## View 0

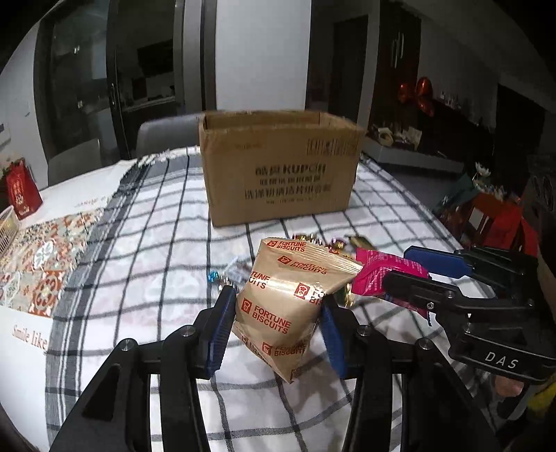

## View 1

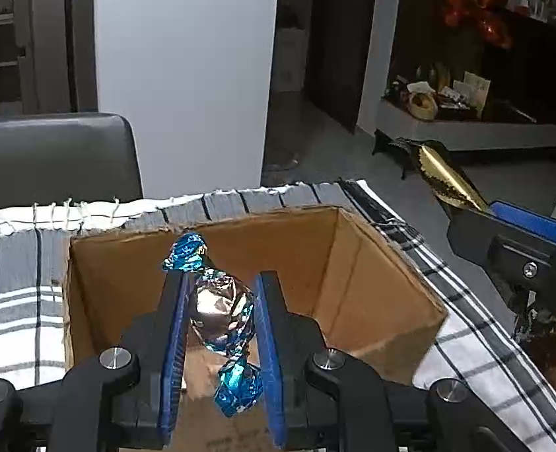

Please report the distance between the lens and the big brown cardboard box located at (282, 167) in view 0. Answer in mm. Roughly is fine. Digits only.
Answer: 276
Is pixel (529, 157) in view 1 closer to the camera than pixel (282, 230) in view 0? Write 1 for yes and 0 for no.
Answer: 0
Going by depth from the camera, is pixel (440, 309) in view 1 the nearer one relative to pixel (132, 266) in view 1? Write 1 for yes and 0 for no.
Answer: 1
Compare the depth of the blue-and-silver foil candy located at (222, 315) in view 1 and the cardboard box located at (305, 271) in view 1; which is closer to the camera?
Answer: blue-and-silver foil candy
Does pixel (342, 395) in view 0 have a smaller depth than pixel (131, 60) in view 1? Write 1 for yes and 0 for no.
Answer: 1
